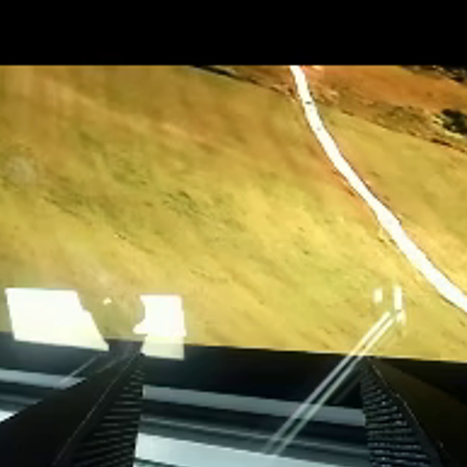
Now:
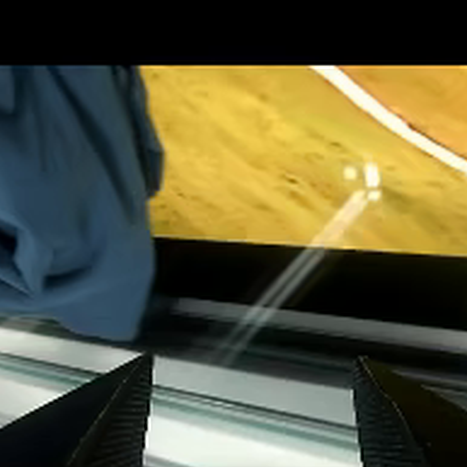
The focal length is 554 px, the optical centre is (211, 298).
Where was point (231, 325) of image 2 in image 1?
[282, 419]
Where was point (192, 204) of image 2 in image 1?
[255, 320]
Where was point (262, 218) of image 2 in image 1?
[311, 332]
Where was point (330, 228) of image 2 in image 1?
[366, 340]
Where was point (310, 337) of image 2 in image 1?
[351, 429]
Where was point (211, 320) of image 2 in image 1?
[266, 415]
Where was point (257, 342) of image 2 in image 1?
[302, 434]
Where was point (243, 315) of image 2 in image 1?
[294, 411]
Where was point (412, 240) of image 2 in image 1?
[431, 350]
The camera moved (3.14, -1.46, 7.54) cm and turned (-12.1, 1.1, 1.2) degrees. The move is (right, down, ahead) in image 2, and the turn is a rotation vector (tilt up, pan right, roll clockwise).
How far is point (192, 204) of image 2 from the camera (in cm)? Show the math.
Match in image 1: (255, 320)
Lens distortion: small
Without the rotation = (255, 320) rotated by (12.1, -1.1, -1.2) degrees = (244, 201)
Parallax in x = 244 - 192 = 52 px
Pixels from centre = 244 - 211 = 33 px
Depth = (focal length · move right - pixels from centre · move ahead) / parallax = (554 · 3.14 - 33 · 7.54) / 52 = (1739.56 - 248.82) / 52 = 1490.74 / 52 = 28.7 cm
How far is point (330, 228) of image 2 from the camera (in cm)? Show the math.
Match in image 1: (366, 340)
Lens distortion: small
Without the rotation = (366, 340) rotated by (12.1, -1.1, -1.2) degrees = (355, 219)
Parallax in x = 355 - 330 = 25 px
Pixels from centre = 355 - 211 = 144 px
Depth = (focal length · move right - pixels from centre · move ahead) / parallax = (554 · 3.14 - 144 · 7.54) / 25 = (1739.56 - 1085.76) / 25 = 653.8 / 25 = 26.2 cm
